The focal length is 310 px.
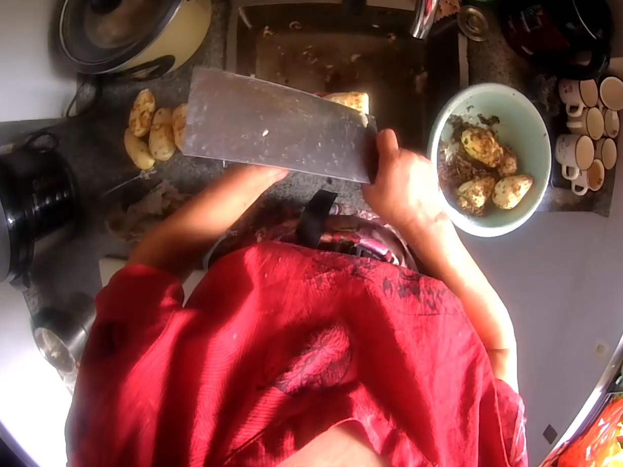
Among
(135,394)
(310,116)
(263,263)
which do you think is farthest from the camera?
(310,116)

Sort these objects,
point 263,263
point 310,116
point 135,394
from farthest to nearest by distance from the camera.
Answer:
point 310,116 > point 263,263 > point 135,394

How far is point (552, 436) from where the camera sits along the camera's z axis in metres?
0.674

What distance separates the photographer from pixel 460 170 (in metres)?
0.573

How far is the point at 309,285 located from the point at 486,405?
203mm

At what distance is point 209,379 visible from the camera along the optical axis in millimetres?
175

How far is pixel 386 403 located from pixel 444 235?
215mm

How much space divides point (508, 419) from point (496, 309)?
15.6 centimetres

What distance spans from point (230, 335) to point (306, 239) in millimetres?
165

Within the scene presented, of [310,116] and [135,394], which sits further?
[310,116]

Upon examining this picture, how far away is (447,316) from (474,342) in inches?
1.80

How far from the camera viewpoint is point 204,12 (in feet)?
1.416

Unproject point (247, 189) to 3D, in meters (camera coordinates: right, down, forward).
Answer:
(-0.072, -0.049, 0.342)

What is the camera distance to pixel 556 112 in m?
0.524

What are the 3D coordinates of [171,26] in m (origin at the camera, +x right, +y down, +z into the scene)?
(-0.246, -0.350, 0.409)

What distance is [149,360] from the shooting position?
0.537 ft

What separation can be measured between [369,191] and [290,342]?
196 millimetres

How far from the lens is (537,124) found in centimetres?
46.1

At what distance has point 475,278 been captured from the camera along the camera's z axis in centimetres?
34.9

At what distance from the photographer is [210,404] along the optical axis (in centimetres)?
16.6

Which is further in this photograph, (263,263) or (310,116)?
(310,116)

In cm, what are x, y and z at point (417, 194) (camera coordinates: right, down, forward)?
(11.9, -4.4, 33.5)
